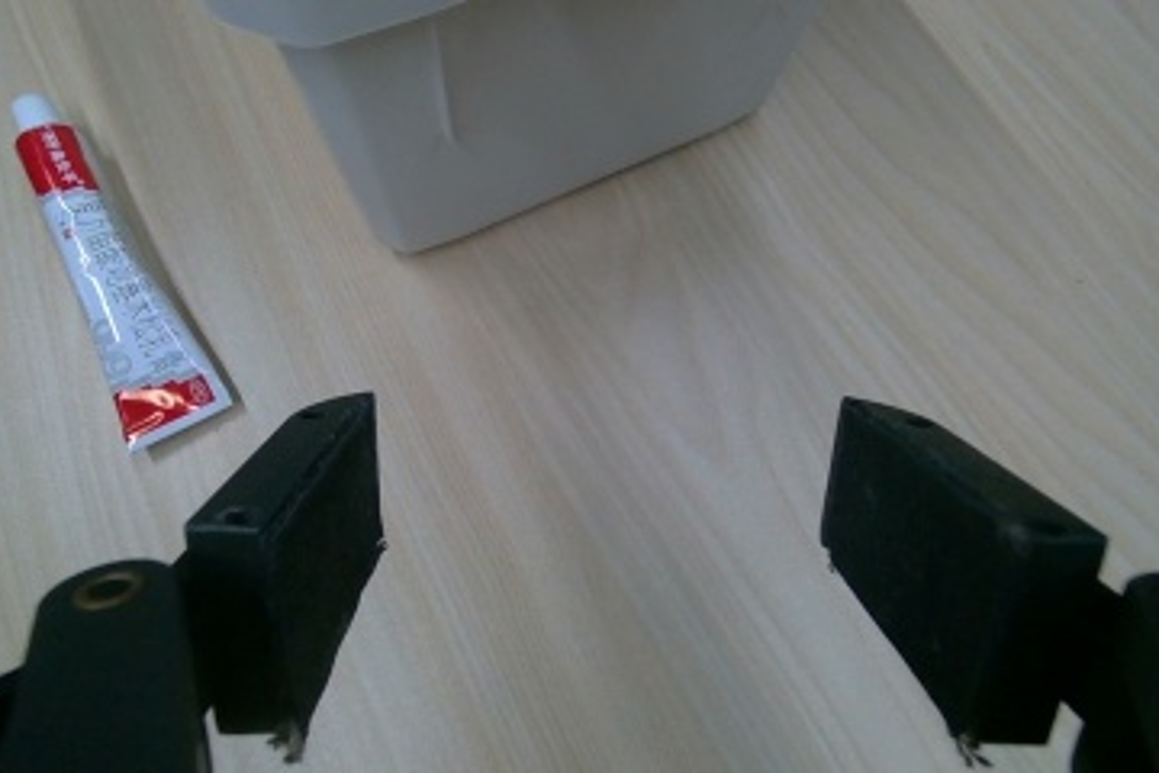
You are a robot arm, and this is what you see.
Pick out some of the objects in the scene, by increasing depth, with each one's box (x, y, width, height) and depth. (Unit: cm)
- gray plastic bin: [206, 0, 612, 251], 17.9 cm
- red white tube: [13, 93, 219, 358], 22.4 cm

